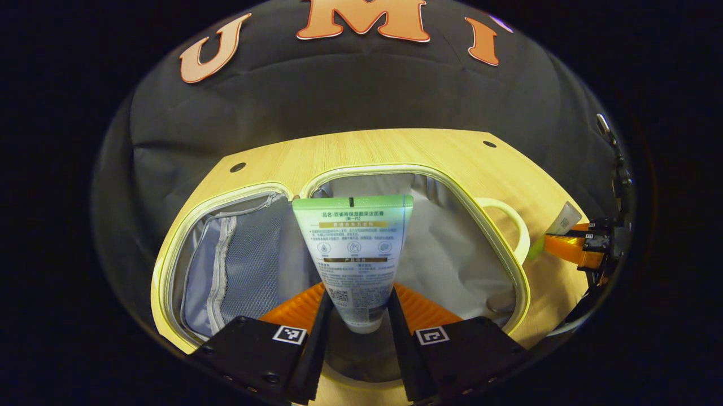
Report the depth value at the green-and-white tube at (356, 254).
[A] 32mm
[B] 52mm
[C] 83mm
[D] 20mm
[C]
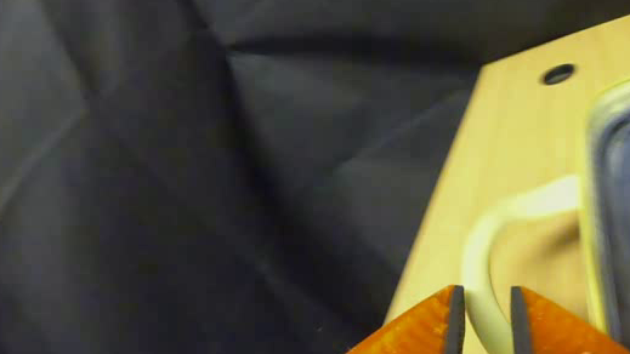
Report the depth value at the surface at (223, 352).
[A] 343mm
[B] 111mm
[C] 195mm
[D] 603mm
[D]
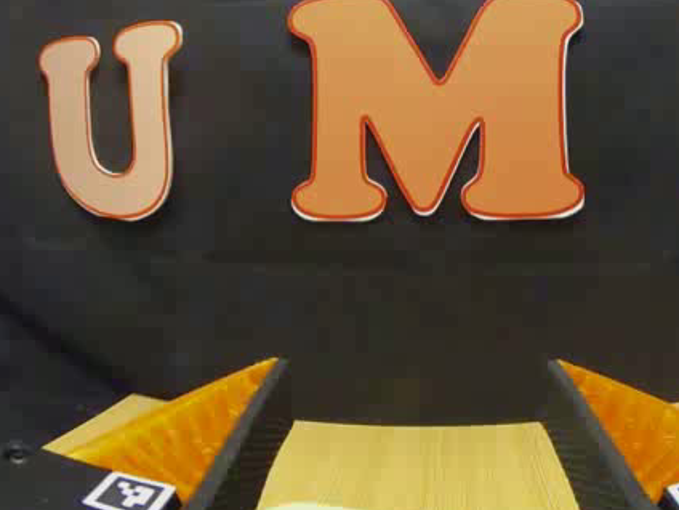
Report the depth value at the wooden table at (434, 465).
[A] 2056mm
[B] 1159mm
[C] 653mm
[C]
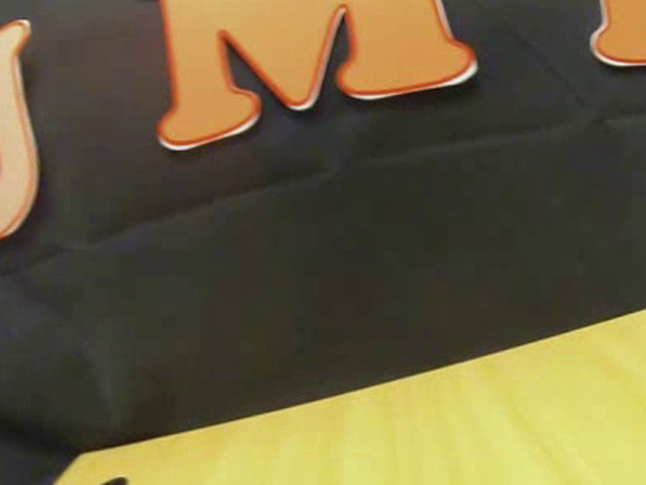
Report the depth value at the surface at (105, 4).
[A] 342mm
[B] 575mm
[B]
